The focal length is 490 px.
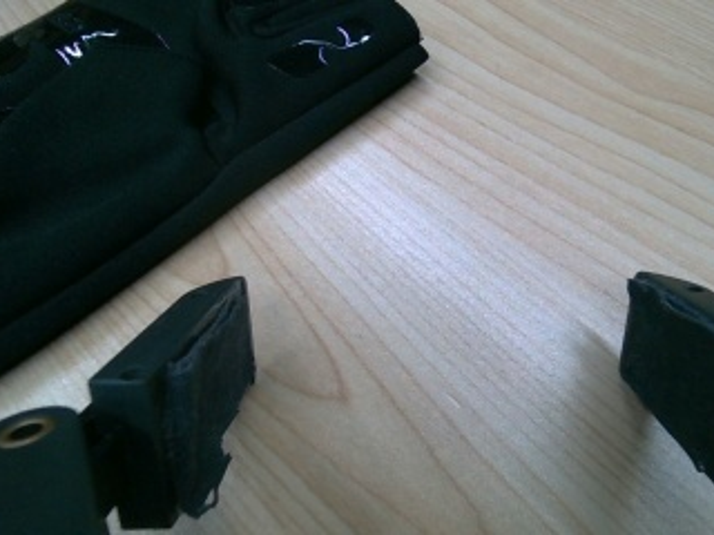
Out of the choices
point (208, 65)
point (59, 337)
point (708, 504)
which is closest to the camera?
point (708, 504)

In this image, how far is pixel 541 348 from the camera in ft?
0.338

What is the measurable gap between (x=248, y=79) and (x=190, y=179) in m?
0.032

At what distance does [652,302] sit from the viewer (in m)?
0.077

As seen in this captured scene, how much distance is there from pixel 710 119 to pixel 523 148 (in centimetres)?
5.7

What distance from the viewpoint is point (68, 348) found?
11.0 cm

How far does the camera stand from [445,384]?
0.101 meters

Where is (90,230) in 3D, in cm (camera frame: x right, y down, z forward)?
(-6.0, -0.8, 11.3)

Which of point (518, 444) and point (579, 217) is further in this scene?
point (579, 217)

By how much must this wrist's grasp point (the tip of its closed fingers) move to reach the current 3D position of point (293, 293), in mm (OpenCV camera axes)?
(-32, -3, 2)

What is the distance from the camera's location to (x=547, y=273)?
11.2 cm

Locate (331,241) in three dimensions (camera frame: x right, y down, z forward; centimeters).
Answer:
(-0.6, -0.6, 11.9)

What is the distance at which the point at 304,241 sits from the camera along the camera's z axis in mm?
120

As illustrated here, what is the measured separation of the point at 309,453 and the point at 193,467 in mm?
35

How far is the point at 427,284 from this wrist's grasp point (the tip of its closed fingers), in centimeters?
0.5

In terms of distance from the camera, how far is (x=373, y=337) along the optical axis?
10.7cm

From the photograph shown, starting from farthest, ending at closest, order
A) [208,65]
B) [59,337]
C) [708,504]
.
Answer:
1. [208,65]
2. [59,337]
3. [708,504]

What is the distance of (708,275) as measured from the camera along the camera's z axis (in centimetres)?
10.9

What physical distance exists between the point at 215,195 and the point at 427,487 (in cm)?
8.4

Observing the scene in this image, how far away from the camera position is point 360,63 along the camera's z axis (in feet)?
0.442

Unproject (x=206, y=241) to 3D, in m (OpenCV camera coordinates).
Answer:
(-0.037, -0.006, 0.121)

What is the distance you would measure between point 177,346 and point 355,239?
0.198 ft

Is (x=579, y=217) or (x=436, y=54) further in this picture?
(x=436, y=54)

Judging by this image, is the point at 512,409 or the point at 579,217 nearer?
the point at 512,409

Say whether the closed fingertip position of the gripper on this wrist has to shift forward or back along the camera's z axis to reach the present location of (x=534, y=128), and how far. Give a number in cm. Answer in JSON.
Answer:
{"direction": "forward", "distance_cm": 2.3}

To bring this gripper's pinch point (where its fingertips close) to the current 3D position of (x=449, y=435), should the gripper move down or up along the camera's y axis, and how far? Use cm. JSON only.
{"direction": "down", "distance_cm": 2.5}
